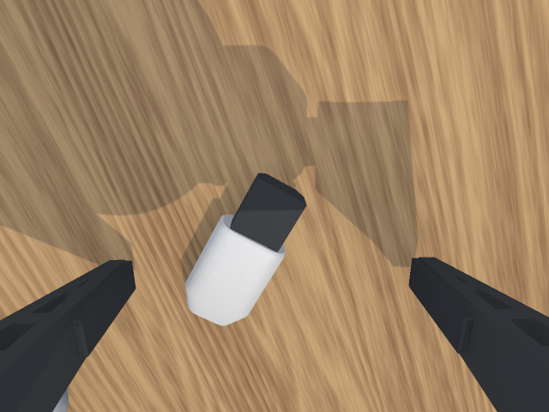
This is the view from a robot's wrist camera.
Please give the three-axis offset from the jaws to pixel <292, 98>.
The fingertips need to go 0.5 cm right, 4.7 cm up and 0.6 cm forward.
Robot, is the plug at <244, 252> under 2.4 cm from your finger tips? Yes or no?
Yes.
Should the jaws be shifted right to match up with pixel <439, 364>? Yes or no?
Yes.
